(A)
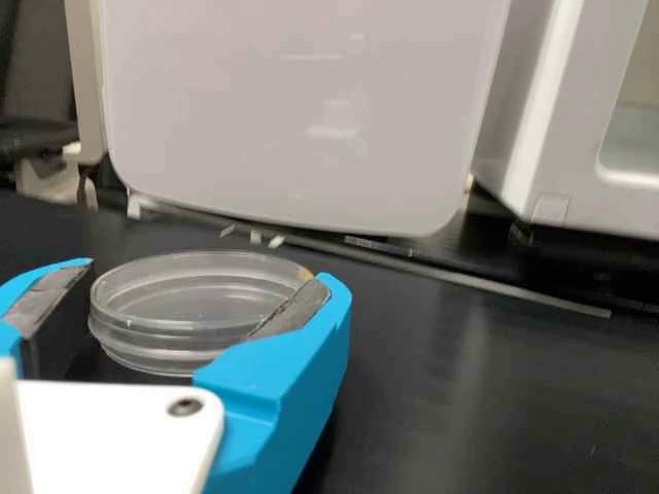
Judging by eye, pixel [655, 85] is 50.2 centimeters from the camera.
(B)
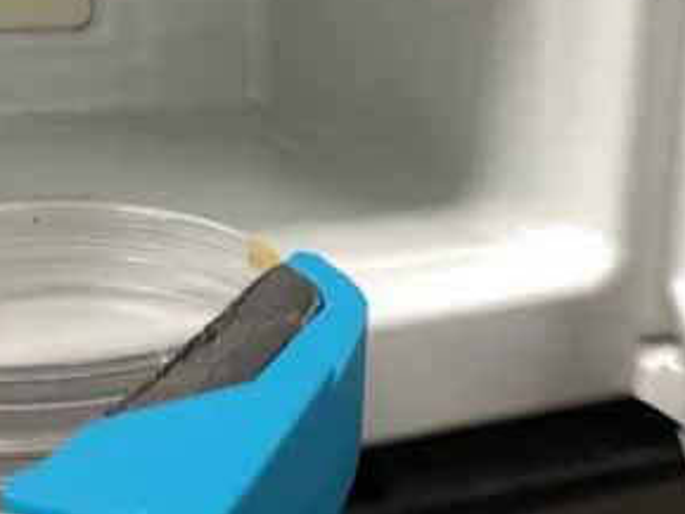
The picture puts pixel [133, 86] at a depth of 47.9 centimeters.
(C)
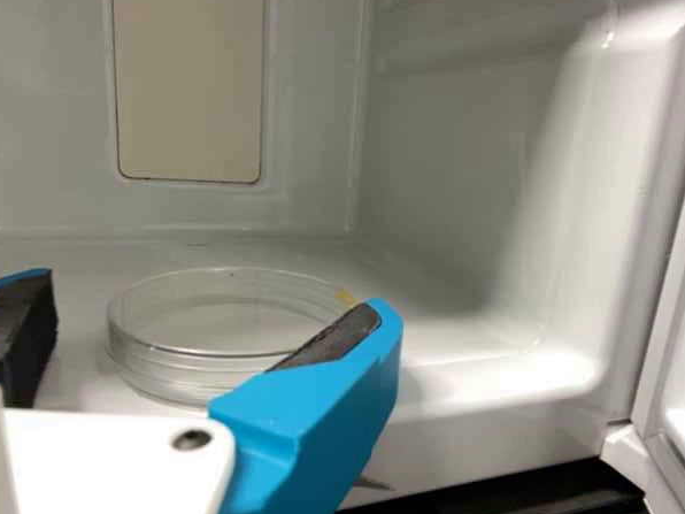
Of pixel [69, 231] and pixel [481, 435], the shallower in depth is pixel [481, 435].
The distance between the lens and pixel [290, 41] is 36.6 centimeters.
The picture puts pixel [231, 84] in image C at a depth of 36.4 centimeters.
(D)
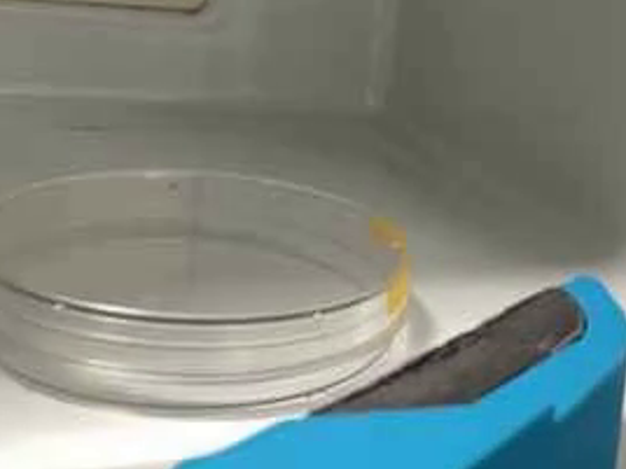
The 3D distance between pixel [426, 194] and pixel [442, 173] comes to 2.9 centimeters.
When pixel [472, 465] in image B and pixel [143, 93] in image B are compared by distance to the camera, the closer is pixel [472, 465] in image B.
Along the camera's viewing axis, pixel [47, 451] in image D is 18.5 centimeters out.
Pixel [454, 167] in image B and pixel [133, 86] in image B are 19.9 centimeters apart.
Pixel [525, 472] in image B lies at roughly 25.7 centimeters from the camera.
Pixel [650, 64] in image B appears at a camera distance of 24.8 centimeters.
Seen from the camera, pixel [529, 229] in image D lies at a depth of 31.6 centimeters.
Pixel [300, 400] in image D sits 20.5 centimeters from the camera.
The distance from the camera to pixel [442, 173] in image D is 37.2 centimeters.
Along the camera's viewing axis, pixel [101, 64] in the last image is 43.5 centimeters out.
